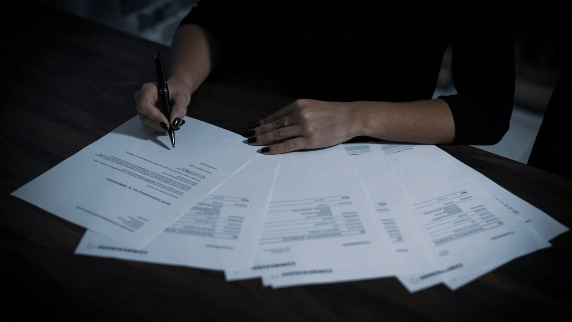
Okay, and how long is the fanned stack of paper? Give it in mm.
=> Approx. 667mm.
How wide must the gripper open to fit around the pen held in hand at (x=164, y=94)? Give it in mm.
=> Approx. 13mm.
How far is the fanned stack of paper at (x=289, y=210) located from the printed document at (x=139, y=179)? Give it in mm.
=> Approx. 194mm.
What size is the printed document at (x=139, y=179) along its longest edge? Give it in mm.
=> Approx. 305mm.
